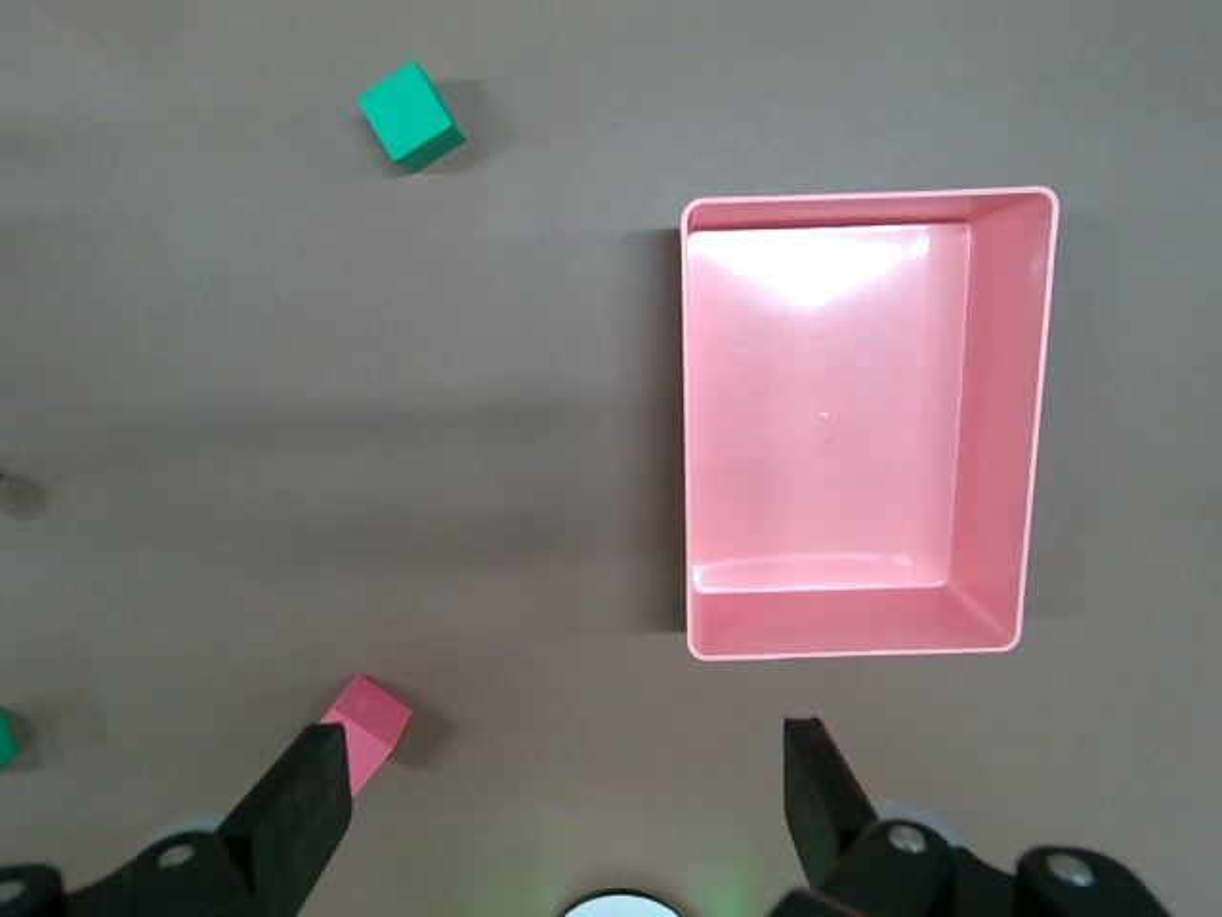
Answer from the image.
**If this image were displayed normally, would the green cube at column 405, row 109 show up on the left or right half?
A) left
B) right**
A)

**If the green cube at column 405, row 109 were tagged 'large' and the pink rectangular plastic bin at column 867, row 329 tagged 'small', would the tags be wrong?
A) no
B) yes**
B)

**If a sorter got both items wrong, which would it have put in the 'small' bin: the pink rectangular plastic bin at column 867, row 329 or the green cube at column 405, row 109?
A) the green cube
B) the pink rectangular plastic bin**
B)

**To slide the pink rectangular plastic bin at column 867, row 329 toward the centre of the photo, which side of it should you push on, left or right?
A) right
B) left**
A)

